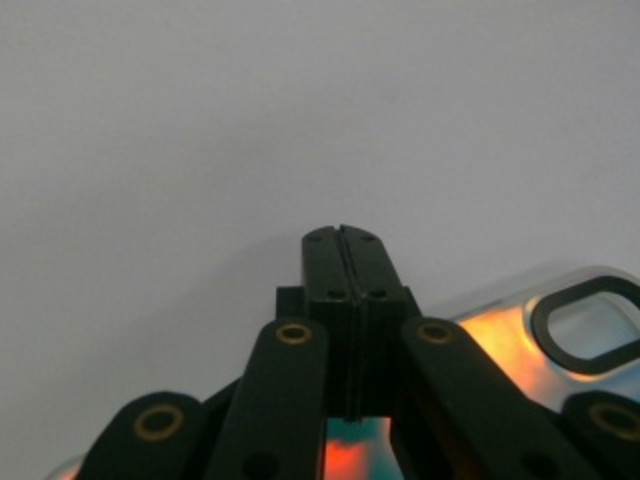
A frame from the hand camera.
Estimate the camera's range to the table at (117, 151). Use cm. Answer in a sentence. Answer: From the lens, the table at (117, 151) is about 13.5cm away.
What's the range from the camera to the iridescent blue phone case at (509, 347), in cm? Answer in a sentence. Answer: The camera is separated from the iridescent blue phone case at (509, 347) by 10.2cm.
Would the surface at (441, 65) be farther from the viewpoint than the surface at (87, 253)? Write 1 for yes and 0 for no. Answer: 1
